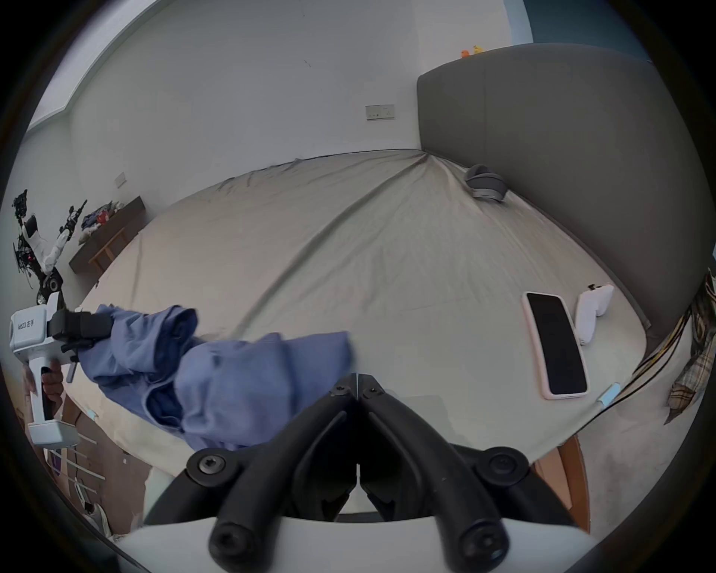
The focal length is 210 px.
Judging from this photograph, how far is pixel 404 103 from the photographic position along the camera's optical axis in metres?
0.98

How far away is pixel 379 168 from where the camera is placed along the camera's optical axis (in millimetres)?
768

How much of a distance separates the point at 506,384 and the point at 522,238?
31.9 cm

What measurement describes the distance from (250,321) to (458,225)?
1.359 ft

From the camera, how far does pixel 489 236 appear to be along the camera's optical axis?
1.155ft

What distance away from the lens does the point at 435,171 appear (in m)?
0.69

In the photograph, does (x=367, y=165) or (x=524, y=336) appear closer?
(x=524, y=336)

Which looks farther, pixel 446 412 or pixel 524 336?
pixel 524 336

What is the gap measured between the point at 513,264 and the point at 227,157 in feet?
5.30

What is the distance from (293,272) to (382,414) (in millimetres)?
298

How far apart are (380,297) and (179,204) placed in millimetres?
1603

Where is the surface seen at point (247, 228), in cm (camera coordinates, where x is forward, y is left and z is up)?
(49.7, 29.4, 15.2)

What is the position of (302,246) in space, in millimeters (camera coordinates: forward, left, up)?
(390, 106, 77)

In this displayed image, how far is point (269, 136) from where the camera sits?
3.430ft

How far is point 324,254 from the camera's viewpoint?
36.1 cm

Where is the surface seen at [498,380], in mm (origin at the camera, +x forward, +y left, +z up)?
(175, -147, -98)

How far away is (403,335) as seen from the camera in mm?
232

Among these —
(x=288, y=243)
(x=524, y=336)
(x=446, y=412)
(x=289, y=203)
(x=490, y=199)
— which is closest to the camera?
(x=446, y=412)

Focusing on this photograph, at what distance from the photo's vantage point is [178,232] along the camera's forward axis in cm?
61.5

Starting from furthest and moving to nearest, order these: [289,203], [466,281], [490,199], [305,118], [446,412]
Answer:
[305,118]
[289,203]
[490,199]
[466,281]
[446,412]

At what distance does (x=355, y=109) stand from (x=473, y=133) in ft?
2.61

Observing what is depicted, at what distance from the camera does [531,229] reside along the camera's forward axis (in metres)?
0.36

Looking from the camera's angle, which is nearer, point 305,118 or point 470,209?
point 470,209
